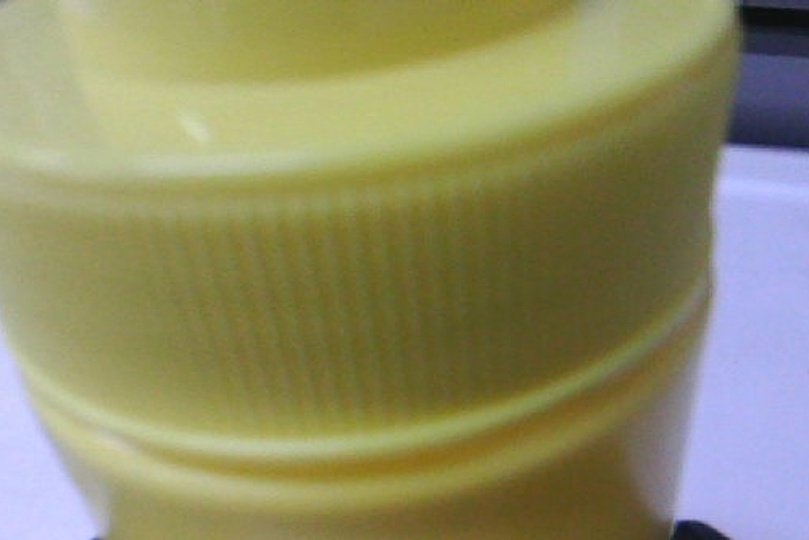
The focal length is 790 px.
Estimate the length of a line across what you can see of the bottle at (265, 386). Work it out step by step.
Physical size: about 20.8 cm
Endpoints: (28, 386), (688, 386)
Size in the image = 688 - 28 = 660 px
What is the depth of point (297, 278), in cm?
17.1
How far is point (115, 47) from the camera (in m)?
0.255
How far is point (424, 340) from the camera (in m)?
0.179
